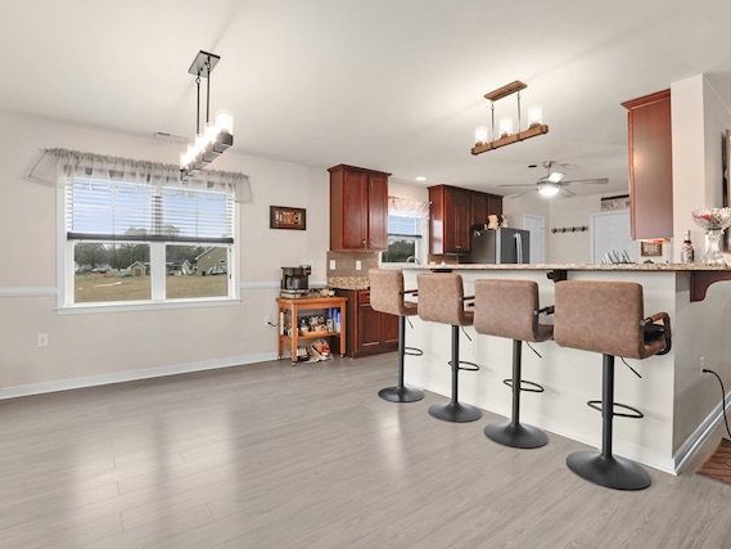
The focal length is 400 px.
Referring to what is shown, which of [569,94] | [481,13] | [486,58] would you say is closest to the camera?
[481,13]

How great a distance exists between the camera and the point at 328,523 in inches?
70.3

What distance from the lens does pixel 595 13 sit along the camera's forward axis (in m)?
2.03

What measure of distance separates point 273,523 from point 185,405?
6.00 feet

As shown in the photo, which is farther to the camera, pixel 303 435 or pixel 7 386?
pixel 7 386

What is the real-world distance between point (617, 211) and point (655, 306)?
5.05 metres

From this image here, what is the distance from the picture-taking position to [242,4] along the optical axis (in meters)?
2.03

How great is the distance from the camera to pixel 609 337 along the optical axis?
1950mm

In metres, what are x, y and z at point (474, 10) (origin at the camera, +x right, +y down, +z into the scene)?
(0.56, -1.35, 2.04)

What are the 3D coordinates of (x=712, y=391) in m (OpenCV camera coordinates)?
(2.40, 0.81, 2.72)

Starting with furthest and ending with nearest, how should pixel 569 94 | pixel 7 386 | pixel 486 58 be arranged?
pixel 7 386, pixel 569 94, pixel 486 58

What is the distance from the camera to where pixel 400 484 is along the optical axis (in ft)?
6.85

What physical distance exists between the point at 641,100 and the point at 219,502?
3827 millimetres

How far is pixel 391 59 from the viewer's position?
2.54 metres

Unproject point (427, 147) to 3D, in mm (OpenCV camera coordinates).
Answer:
(674, -1382, 4332)

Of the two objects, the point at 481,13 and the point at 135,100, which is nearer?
the point at 481,13

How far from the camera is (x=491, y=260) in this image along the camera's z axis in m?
6.32

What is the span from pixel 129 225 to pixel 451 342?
3.37 metres

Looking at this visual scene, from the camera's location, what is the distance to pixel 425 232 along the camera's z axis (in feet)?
21.2

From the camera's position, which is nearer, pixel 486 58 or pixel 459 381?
pixel 486 58

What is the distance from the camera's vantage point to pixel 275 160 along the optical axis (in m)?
4.88

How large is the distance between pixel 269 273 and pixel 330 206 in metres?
1.24

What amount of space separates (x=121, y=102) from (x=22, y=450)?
8.39 ft
